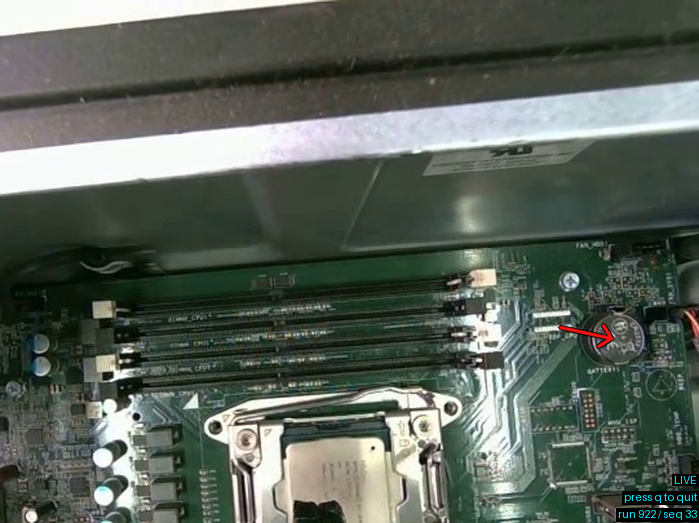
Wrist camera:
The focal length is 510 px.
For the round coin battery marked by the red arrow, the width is 0.023 meters.
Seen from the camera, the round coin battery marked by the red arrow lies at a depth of 0.197 meters.
